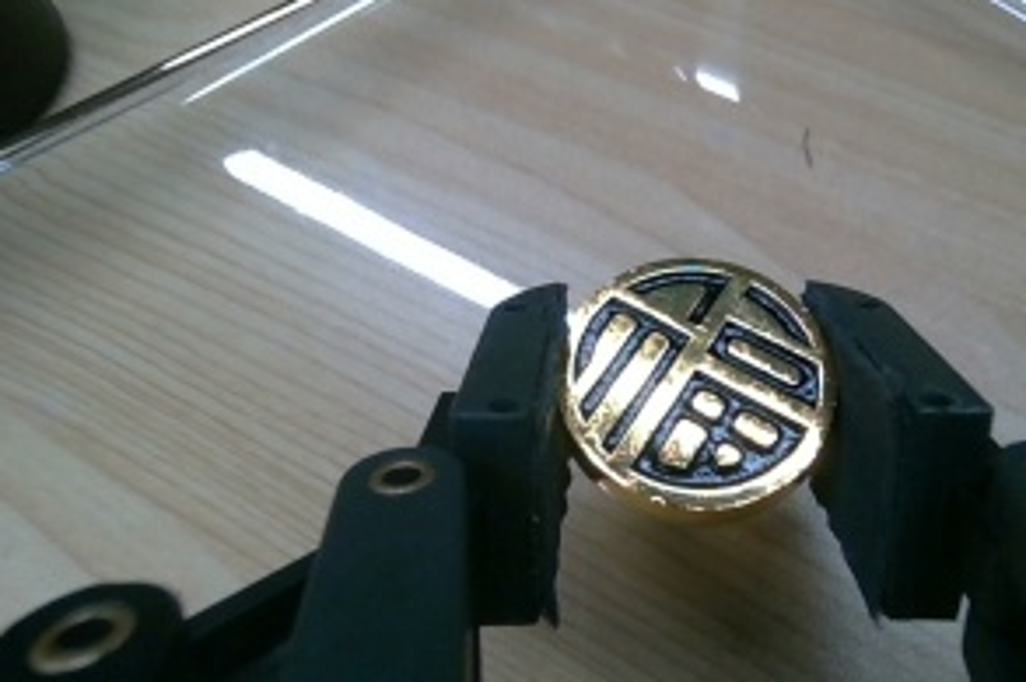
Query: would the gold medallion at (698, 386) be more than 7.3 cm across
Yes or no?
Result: No.
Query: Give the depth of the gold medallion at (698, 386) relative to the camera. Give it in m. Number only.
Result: 0.09
